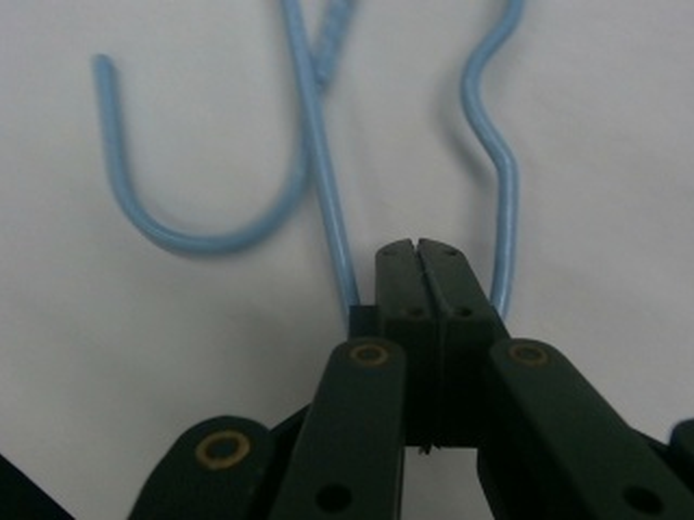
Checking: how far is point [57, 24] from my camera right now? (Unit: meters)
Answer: 0.126
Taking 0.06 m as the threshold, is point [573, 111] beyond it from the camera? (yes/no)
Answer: Yes.
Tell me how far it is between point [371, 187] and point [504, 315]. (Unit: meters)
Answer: 0.044
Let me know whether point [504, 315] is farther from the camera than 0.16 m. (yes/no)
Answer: No.
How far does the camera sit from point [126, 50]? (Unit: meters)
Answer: 0.124
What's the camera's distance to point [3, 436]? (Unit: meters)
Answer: 0.120
